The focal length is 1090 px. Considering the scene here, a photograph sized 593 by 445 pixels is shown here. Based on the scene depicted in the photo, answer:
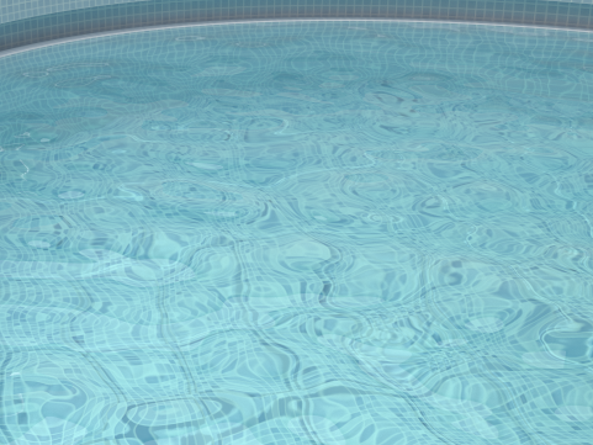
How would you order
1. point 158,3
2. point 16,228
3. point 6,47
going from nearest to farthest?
1. point 16,228
2. point 6,47
3. point 158,3

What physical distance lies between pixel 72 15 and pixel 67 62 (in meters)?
0.40

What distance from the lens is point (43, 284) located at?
2.58 m

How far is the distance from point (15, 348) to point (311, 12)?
2950 millimetres

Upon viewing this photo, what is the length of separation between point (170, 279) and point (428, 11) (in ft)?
9.06

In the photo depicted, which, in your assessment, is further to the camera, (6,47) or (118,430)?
(6,47)

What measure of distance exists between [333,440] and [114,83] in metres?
2.22

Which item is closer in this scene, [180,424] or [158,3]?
[180,424]

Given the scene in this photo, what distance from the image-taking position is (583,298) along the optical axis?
259cm

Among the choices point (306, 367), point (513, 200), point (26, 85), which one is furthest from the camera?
point (26, 85)

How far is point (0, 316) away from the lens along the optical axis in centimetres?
244

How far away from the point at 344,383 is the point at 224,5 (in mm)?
2912

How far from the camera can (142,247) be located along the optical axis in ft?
9.08

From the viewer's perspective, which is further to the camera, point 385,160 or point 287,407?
point 385,160

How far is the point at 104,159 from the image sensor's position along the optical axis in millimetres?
3287

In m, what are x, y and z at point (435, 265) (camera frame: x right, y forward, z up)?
(0.35, 2.72, -0.11)

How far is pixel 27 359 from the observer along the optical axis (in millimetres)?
2290

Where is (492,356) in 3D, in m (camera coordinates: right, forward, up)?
(0.42, 2.35, -0.29)

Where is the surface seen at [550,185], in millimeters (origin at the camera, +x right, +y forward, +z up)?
(752, 3214, 109)

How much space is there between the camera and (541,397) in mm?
2212

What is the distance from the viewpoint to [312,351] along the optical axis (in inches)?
92.3

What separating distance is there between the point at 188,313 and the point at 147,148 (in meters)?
1.03

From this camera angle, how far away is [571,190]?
3.19 meters
